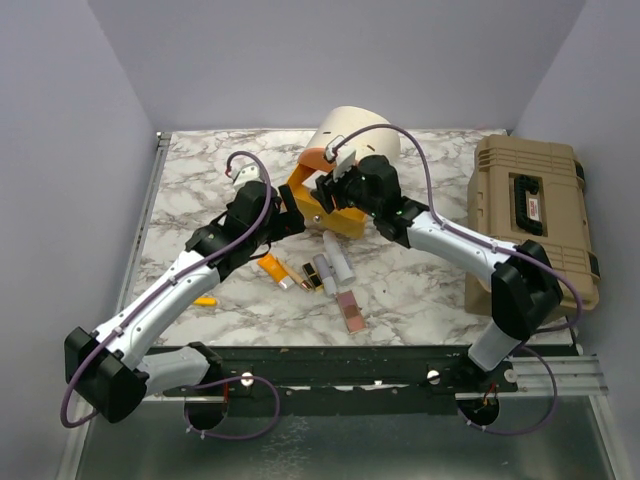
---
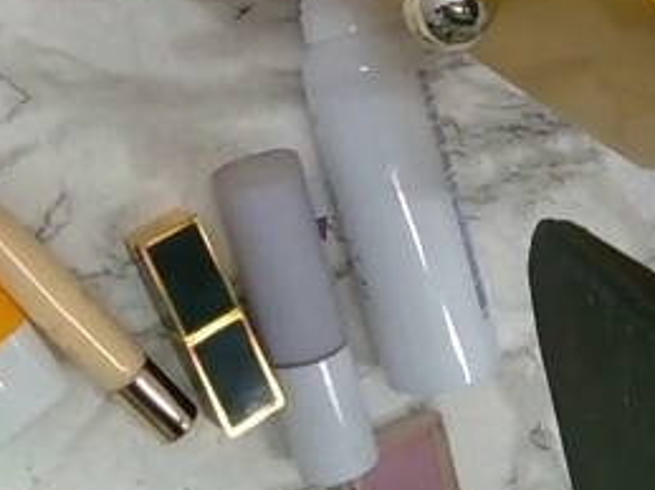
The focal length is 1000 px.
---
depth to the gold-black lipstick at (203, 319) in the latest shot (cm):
33.2
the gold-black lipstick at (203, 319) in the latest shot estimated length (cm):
7.7
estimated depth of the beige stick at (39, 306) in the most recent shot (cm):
31.5
